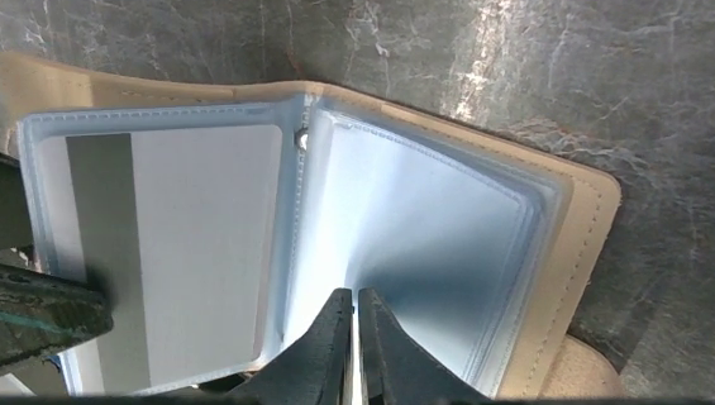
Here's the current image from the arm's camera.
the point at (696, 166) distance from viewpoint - 104 mm
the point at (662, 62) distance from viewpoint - 102 mm
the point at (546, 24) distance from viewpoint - 111 mm
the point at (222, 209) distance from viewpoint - 144 mm
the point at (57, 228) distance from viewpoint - 126 mm
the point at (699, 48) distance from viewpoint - 98 mm
